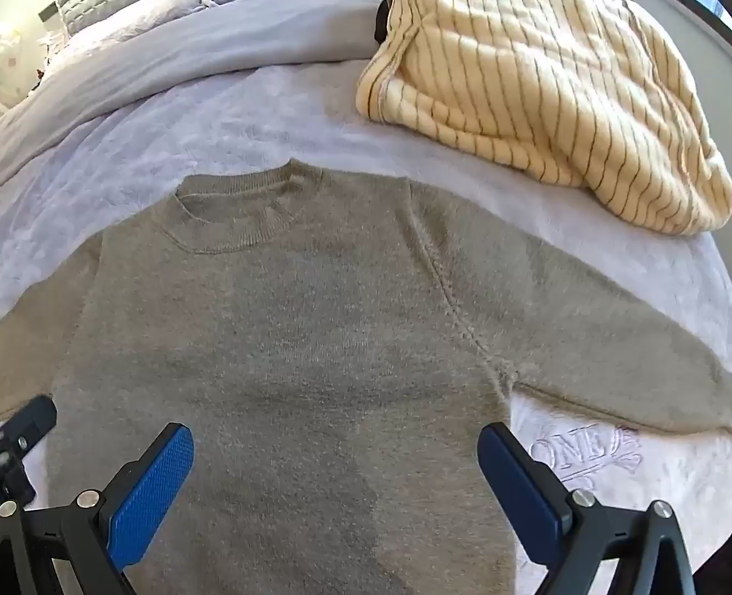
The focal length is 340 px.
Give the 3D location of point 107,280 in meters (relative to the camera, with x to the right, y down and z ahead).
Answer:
(-0.265, -0.025, 0.277)

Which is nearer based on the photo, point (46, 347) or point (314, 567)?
point (314, 567)

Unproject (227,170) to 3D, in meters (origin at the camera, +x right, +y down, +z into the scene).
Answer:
(-0.147, -0.142, 0.332)

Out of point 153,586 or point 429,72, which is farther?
point 429,72

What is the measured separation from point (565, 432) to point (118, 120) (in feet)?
2.42

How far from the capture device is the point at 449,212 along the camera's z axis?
293 mm

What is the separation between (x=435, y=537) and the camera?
185 millimetres

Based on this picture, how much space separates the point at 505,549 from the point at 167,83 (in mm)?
731

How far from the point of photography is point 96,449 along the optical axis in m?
0.21

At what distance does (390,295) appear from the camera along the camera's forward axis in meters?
0.27

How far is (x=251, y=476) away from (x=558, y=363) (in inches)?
9.95

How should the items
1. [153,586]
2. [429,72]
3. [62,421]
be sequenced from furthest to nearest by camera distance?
[429,72] → [62,421] → [153,586]

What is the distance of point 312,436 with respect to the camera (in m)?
0.22

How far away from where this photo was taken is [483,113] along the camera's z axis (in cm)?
29.9

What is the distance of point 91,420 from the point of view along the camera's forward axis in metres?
0.22

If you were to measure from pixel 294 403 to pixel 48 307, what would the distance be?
1.086 ft

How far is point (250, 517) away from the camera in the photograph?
7.55 inches

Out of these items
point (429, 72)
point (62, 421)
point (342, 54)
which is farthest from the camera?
point (342, 54)

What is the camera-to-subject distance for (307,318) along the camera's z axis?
26.0 cm

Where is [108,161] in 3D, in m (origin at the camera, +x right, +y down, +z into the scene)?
(-0.366, -0.213, 0.361)

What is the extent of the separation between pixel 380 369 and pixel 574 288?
0.19 meters

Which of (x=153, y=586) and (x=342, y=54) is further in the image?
(x=342, y=54)

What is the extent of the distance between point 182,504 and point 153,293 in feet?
0.62
